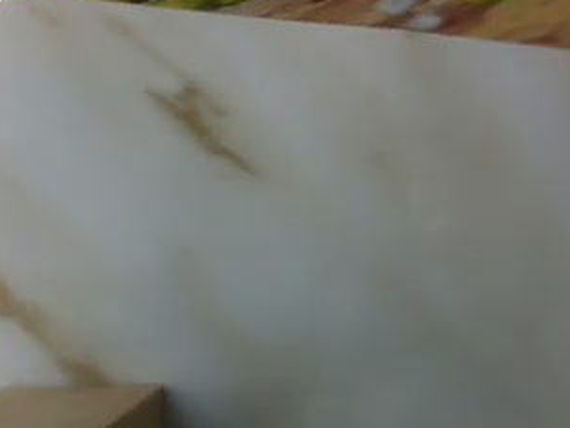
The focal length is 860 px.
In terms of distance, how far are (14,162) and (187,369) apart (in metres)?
0.092

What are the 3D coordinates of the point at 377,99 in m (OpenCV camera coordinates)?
(0.028, -0.035, 0.269)

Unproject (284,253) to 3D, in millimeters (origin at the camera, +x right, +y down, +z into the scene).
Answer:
(0, 13, 274)

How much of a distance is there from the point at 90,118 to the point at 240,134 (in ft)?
0.168

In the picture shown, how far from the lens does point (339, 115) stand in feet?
0.888

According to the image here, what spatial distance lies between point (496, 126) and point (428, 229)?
0.118 ft

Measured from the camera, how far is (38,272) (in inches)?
11.20

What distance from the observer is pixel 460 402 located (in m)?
0.267

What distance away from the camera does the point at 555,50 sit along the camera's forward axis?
0.861 feet

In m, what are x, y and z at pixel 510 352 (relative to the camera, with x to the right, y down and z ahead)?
(0.066, 0.041, 0.265)

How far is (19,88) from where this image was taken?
284mm

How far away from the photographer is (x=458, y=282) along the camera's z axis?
0.267m

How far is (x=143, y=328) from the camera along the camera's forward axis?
0.918ft

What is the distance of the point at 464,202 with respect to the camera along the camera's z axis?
0.266 metres

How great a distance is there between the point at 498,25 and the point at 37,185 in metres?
0.154

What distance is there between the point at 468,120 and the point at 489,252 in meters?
0.040

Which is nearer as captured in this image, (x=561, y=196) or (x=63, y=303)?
(x=561, y=196)

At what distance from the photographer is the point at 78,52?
28.1 cm

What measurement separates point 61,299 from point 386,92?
12.6 centimetres
